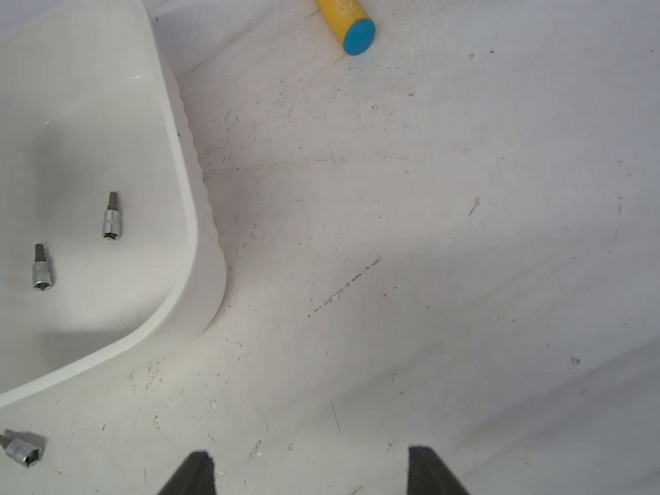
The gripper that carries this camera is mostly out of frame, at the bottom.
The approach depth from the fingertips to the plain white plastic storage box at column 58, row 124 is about 26 centimetres.
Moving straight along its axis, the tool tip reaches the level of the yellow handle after 24 centimetres.
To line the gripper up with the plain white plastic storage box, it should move 21 centimetres left and 4 centimetres up.
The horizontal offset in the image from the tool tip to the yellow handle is 2 centimetres right.
